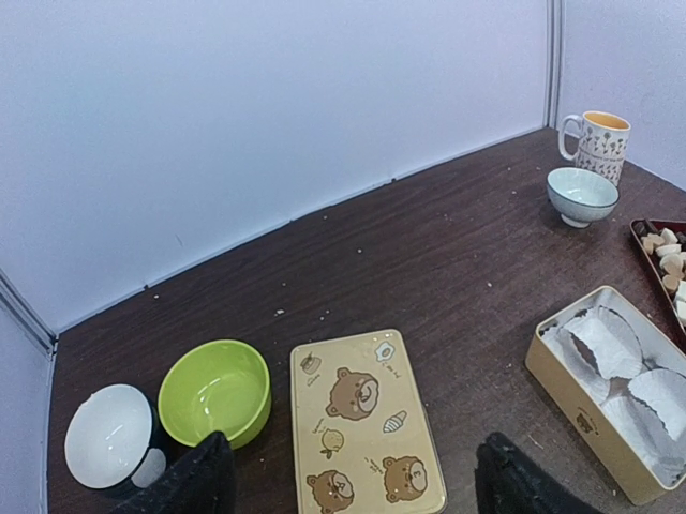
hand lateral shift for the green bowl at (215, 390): 143 millimeters left
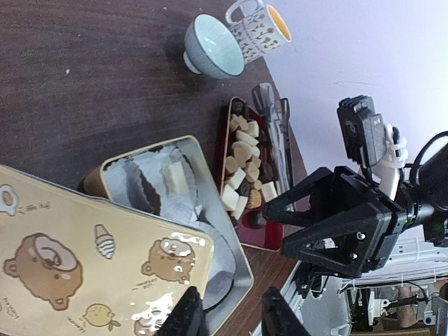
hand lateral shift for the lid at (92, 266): 92 millimeters left
